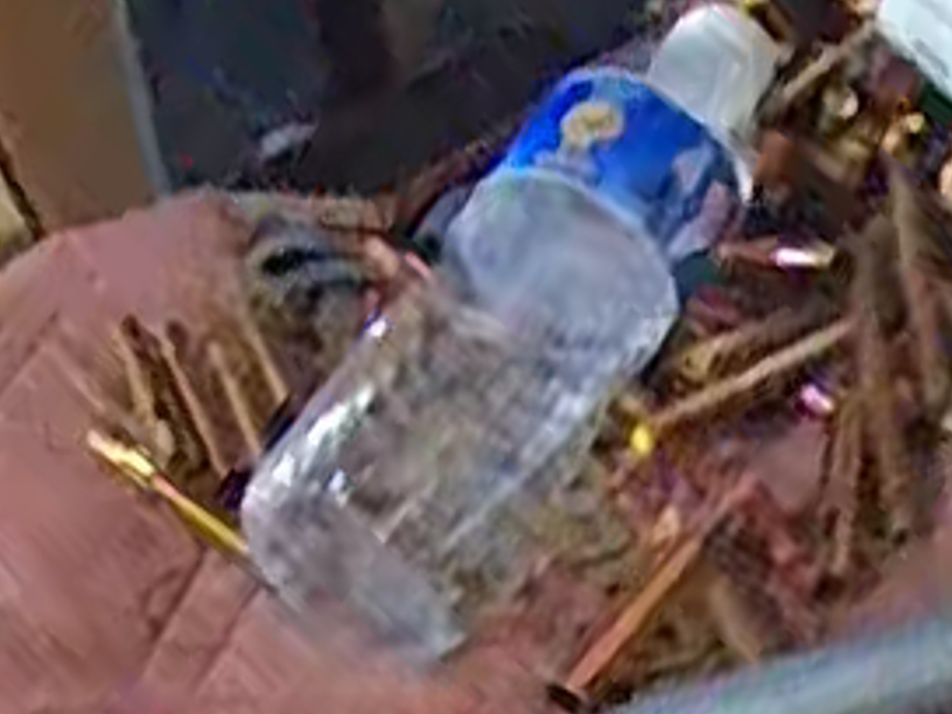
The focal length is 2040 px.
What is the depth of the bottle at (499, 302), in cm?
54.3
